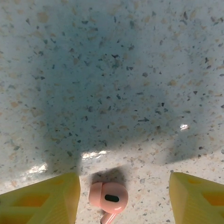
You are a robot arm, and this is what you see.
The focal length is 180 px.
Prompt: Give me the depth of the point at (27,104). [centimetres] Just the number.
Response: 8.6

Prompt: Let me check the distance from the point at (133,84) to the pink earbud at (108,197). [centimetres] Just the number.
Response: 5.9

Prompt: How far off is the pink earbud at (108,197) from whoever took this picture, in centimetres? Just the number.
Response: 9.3

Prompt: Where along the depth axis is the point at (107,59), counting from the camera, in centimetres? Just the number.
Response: 8.0

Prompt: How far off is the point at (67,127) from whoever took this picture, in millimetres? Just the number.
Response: 90

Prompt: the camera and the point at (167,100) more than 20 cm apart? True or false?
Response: false

